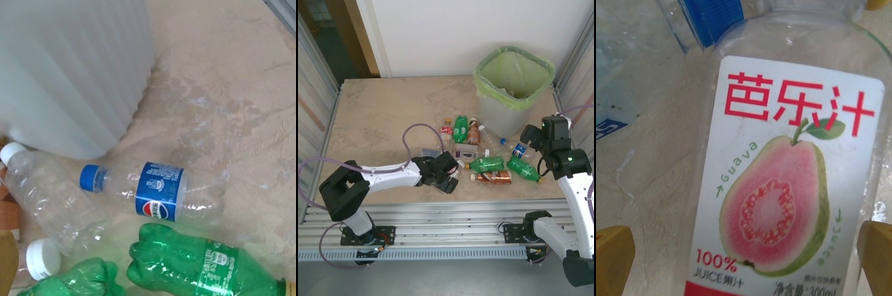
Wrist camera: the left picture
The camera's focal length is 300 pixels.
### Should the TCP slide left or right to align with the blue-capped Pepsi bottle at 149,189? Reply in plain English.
Hmm, left.

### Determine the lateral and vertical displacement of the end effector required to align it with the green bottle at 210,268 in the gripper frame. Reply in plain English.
1.6 inches right and 5.8 inches down to line up with the green bottle at 210,268.

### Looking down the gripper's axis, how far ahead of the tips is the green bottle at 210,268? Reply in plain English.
4.4 inches.

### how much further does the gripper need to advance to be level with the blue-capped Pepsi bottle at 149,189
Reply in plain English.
Around 6.9 inches to go.

